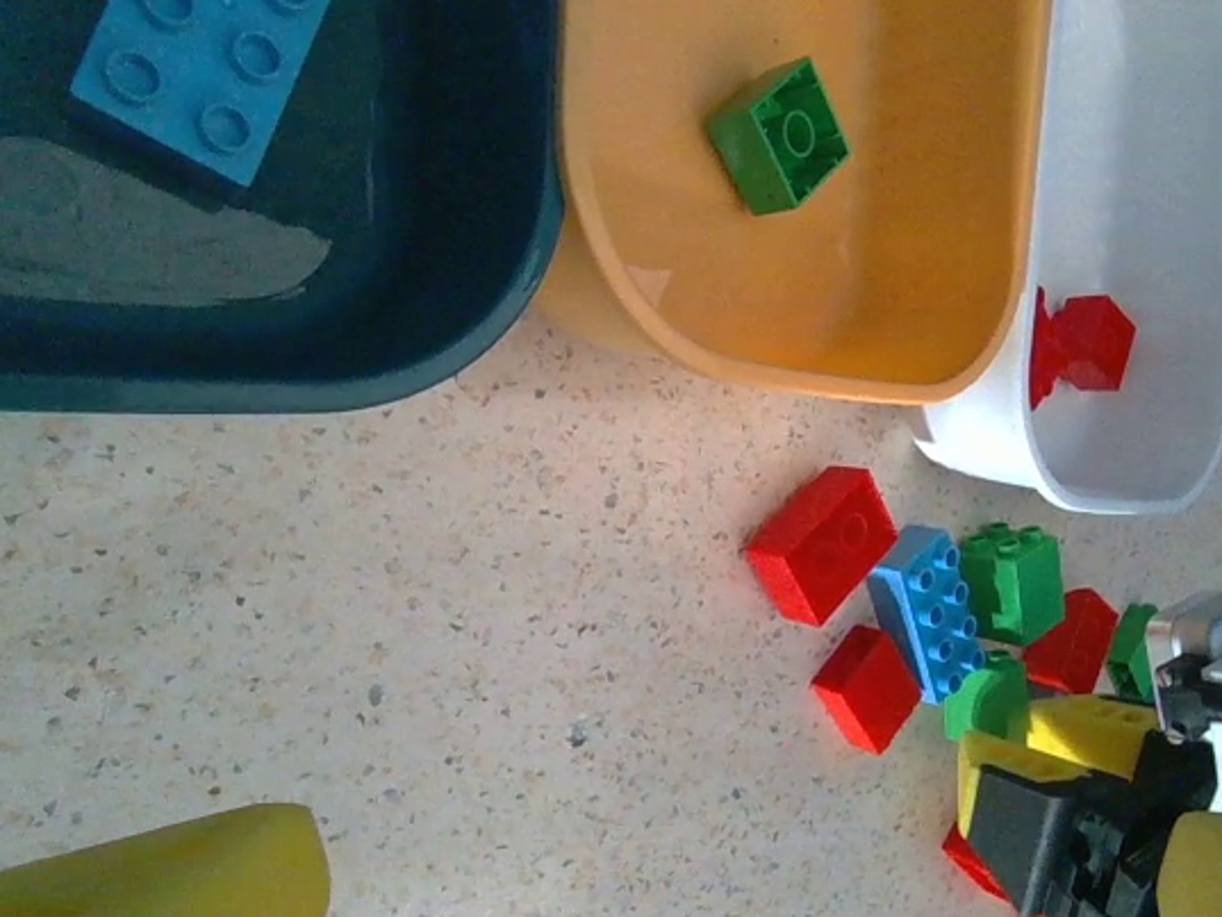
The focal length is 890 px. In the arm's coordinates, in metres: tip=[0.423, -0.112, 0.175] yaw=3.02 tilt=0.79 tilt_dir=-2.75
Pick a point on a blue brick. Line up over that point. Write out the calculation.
Blue brick: at (201, 64)
Where the gripper would land: (309, 611)
Gap right in the image ~ -0.020 m
Gap up in the image ~ 0.115 m
Image right, in the arm's axes = (cos(yaw), sin(yaw)) = (cos(3.02), sin(3.02)) = (-0.993, 0.121)
Image up, in the arm's axes = (-sin(yaw), cos(yaw)) = (-0.121, -0.993)
Move = gap right * image right + gap up * image up = -0.020 * (-0.993, 0.121) + 0.115 * (-0.121, -0.993) = (0.006, -0.117) m
Goal = tip + move = (0.423, -0.112) + (0.006, -0.117) = (0.429, -0.229) m
Length of the move = sqrt(0.006**2 + (-0.117)**2) = 0.117 m
Already lined up (within 0.02 m)? 0.117 >= 0.02, so no
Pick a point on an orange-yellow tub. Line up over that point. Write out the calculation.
Orange-yellow tub: at (683, 258)
Where the gripper would land: (309, 611)
Gap right in the image ~ 0.108 m
Gap up in the image ~ 0.095 m
Image right, in the arm's axes = (cos(yaw), sin(yaw)) = (cos(3.02), sin(3.02)) = (-0.993, 0.121)
Image up, in the arm's axes = (-sin(yaw), cos(yaw)) = (-0.121, -0.993)
Move = gap right * image right + gap up * image up = 0.108 * (-0.993, 0.121) + 0.095 * (-0.121, -0.993) = (-0.119, -0.081) m
Goal = tip + move = (0.423, -0.112) + (-0.119, -0.081) = (0.304, -0.193) m
Length of the move = sqrt((-0.119)**2 + (-0.081)**2) = 0.144 m
Already lined up (within 0.02 m)? 0.144 >= 0.02, so no
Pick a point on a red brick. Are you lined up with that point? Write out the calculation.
Red brick: at (1084, 344)
Where the gripper would land: (309, 611)
Gap right in the image ~ 0.307 m
Gap up in the image ~ 0.080 m
Image right, in the arm's axes = (cos(yaw), sin(yaw)) = (cos(3.02), sin(3.02)) = (-0.993, 0.121)
Image up, in the arm's axes = (-sin(yaw), cos(yaw)) = (-0.121, -0.993)
Move = gap right * image right + gap up * image up = 0.307 * (-0.993, 0.121) + 0.080 * (-0.121, -0.993) = (-0.315, -0.042) m
Goal = tip + move = (0.423, -0.112) + (-0.315, -0.042) = (0.108, -0.154) m
Length of the move = sqrt((-0.315)**2 + (-0.042)**2) = 0.318 m
Lined up (within 0.02 m)? 0.318 >= 0.02, so no
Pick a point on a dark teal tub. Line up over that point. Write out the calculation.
Dark teal tub: at (274, 376)
Where the gripper would land: (309, 611)
Gap right in the image ~ -0.019 m
Gap up in the image ~ 0.054 m
Image right, in the arm's axes = (cos(yaw), sin(yaw)) = (cos(3.02), sin(3.02)) = (-0.993, 0.121)
Image up, in the arm's axes = (-sin(yaw), cos(yaw)) = (-0.121, -0.993)
Move = gap right * image right + gap up * image up = -0.019 * (-0.993, 0.121) + 0.054 * (-0.121, -0.993) = (0.012, -0.056) m
Goal = tip + move = (0.423, -0.112) + (0.012, -0.056) = (0.435, -0.168) m
Length of the move = sqrt(0.012**2 + (-0.056)**2) = 0.057 m
Already lined up (within 0.02 m)? 0.057 >= 0.02, so no
